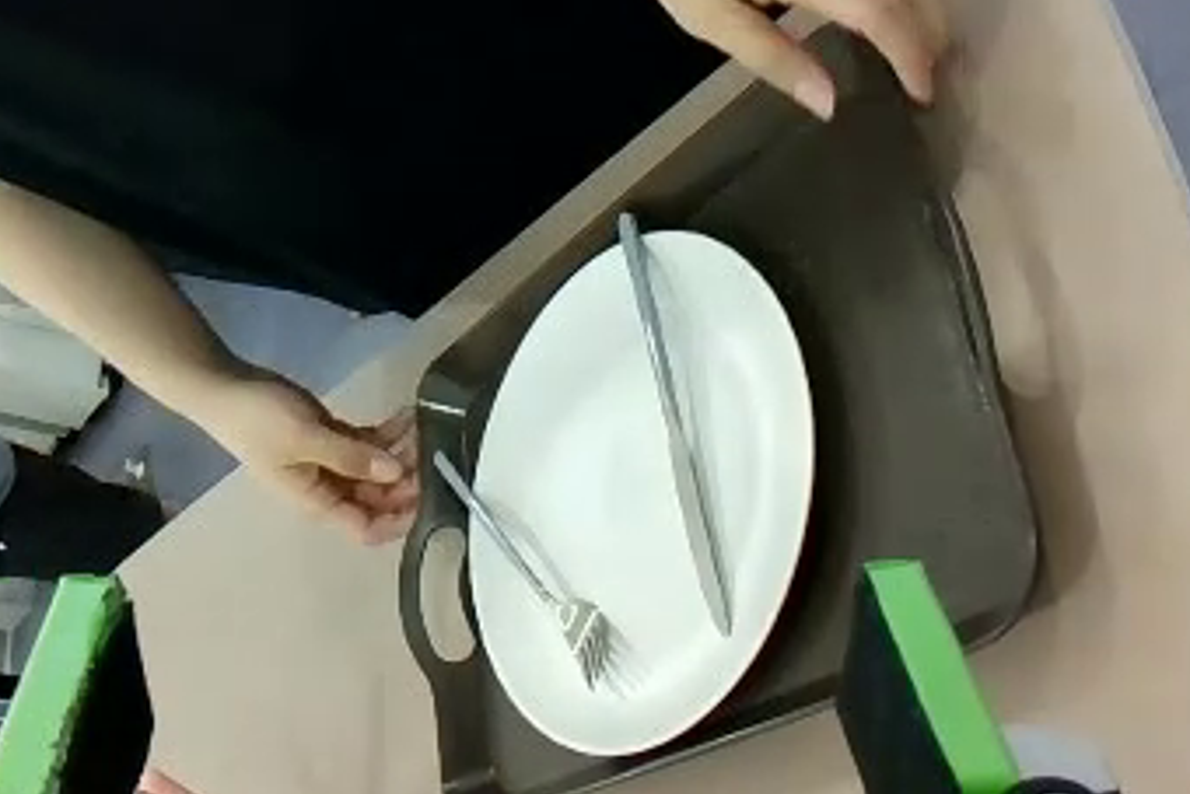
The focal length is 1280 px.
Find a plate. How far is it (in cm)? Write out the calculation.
Pixel: (572, 466)
Opposite edges: (613, 753), (671, 231)
Apparent size = √((671 - 613)² + (753 - 231)²) = 525 px
True size ≈ 25.4 cm
Depth = focal length · true size / apparent size = 1280 · 25.4 / 525 = 61.9 cm
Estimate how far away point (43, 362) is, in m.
4.448
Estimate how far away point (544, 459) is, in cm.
68.2
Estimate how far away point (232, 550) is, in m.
1.050
